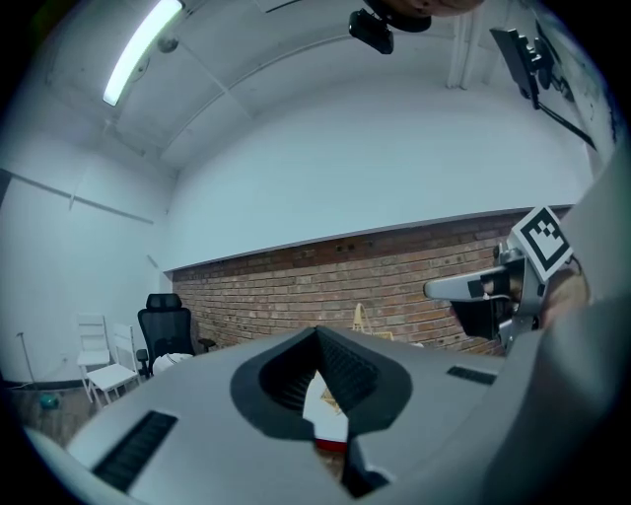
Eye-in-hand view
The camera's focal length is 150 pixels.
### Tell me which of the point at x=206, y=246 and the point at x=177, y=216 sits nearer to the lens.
the point at x=206, y=246

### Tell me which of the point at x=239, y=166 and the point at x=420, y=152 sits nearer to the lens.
the point at x=420, y=152

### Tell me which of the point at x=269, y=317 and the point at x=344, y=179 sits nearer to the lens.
the point at x=344, y=179

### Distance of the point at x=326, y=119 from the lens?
roughly 38.2 in

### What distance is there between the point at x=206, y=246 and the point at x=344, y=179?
roughly 49.6 in

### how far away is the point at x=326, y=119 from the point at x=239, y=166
roughly 35.0 in

